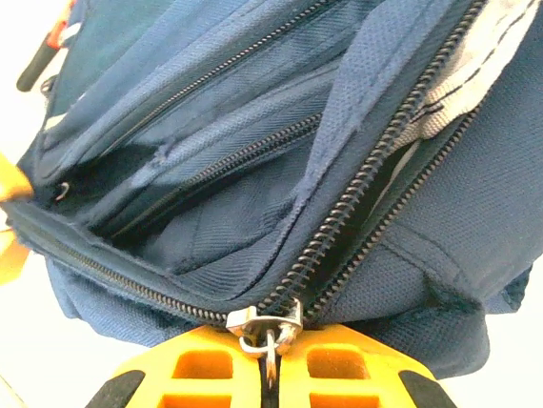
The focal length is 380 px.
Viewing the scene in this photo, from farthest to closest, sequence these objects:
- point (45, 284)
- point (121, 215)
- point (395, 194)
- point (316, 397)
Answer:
point (45, 284)
point (121, 215)
point (395, 194)
point (316, 397)

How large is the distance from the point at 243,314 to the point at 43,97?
581 millimetres

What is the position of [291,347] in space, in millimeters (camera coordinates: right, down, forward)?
(4, 27, 72)

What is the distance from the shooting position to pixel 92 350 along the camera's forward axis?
15.92 inches

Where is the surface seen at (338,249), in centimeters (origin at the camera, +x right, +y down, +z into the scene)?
(1.5, 1.0, 8.4)

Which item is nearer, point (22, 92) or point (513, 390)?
point (513, 390)

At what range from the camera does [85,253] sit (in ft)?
0.360

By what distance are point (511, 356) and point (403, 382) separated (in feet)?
0.508

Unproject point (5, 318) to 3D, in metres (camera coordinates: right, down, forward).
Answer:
(-0.403, 0.173, 0.566)

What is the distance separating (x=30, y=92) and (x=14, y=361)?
0.392 metres

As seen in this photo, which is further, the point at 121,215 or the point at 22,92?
the point at 22,92

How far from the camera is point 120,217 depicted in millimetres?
143

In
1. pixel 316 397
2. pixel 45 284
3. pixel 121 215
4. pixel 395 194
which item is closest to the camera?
pixel 316 397

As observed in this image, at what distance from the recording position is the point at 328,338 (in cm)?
7.5

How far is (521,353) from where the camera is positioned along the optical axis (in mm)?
176

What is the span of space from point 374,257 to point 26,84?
63.0cm

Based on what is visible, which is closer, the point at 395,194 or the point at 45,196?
the point at 395,194

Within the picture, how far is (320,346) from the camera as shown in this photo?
73 mm

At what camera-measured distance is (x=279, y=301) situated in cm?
7.7

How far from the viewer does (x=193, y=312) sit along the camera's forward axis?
8.2 cm

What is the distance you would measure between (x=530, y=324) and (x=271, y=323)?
160 mm

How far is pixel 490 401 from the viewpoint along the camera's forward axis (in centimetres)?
18.3

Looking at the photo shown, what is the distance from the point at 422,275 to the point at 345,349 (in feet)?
0.101
